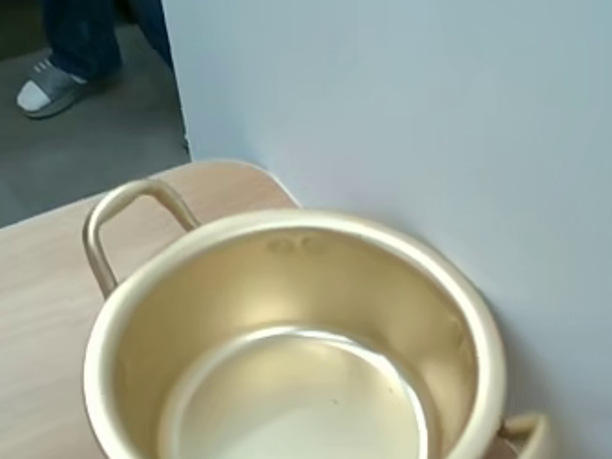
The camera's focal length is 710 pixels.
Depth estimate for point column 95, row 414, please.
A) 261 cm
B) 56 cm
C) 121 cm
D) 26 cm
-> D
What's the extra depth of point column 391, row 181 beyond point column 497, row 364? I need it in centimeters.
-> 7 cm.
distance from camera to point column 258, row 128?
A) 83 cm
B) 146 cm
C) 47 cm
D) 27 cm
-> C
is point column 353, row 306 further away than 60 cm from cam
A) No
B) Yes
-> A
distance from point column 178, row 333 to point column 497, row 364?
A) 31 cm
B) 7 cm
C) 15 cm
-> C
Distance of point column 256, row 264 from the lens?
A) 308 cm
B) 71 cm
C) 148 cm
D) 34 cm
-> D
